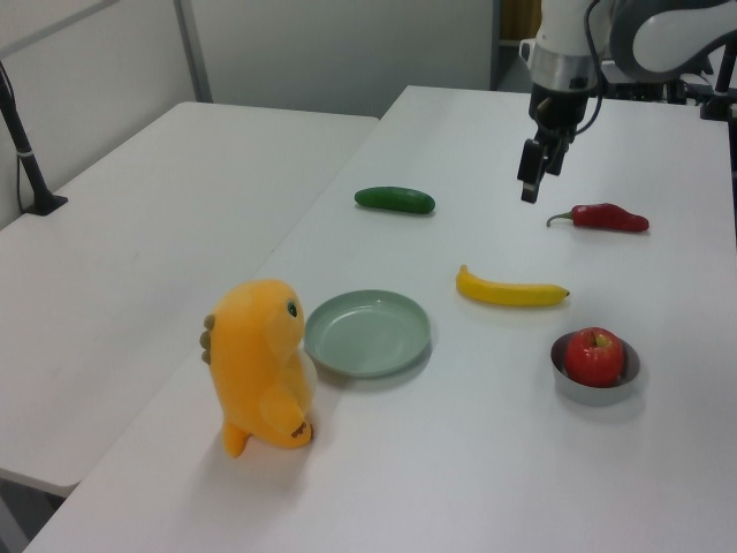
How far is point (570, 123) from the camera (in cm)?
94.1
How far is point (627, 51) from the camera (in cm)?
77.9
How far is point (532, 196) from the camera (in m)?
1.00
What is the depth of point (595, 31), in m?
0.86
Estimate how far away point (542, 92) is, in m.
0.93
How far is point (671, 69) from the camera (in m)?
0.78
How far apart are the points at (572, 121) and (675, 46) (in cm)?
19.5
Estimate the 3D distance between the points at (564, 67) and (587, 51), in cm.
3.2
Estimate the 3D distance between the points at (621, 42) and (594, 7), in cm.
7.9
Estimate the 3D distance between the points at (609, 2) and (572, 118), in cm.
15.2
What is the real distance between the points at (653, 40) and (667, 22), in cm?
2.2
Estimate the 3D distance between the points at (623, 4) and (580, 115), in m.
0.17
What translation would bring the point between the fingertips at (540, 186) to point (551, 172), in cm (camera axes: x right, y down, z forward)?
2.3, -2.5, 2.8
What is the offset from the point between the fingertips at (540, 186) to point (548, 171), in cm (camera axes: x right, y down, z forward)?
1.9, -2.7, 2.9
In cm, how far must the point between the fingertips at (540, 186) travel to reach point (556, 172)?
4.4
